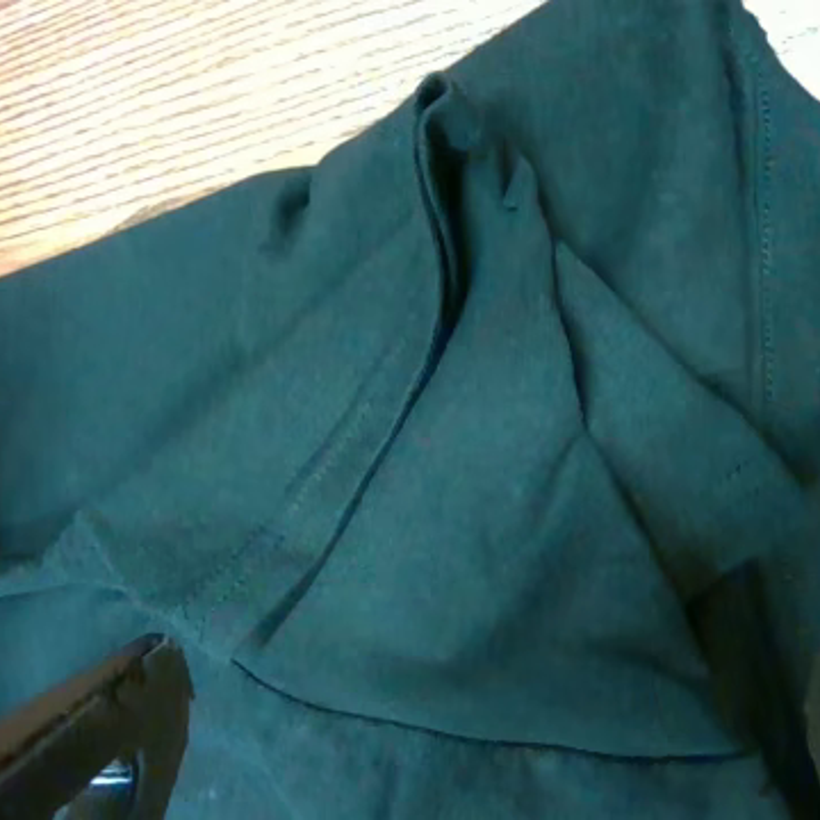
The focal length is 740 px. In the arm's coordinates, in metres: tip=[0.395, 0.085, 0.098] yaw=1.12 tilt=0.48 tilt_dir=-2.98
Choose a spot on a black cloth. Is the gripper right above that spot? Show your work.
Black cloth: pixel (390, 431)
Going straight down, the gripper lands at: (596, 547)
Offset right in the image ≈ -0.053 m
Offset up in the image ≈ 0.025 m
Image right, in the arm's axes = (cos(yaw), sin(yaw)) = (cos(1.12), sin(1.12)) = (0.436, 0.900)
Image up, in the arm's axes = (-sin(yaw), cos(yaw)) = (-0.900, 0.436)
Move = offset right · image right + offset up · image up = -0.053 · (0.436, 0.900) + 0.025 · (-0.900, 0.436) = (-0.046, -0.037) m
Goal = tip + move = (0.395, 0.085) + (-0.046, -0.037) = (0.349, 0.048) m
Length of the move = √((-0.046)² + (-0.037)²) = 0.059 m
Lined up (within 0.02 m)? 0.059 ≥ 0.02, so no
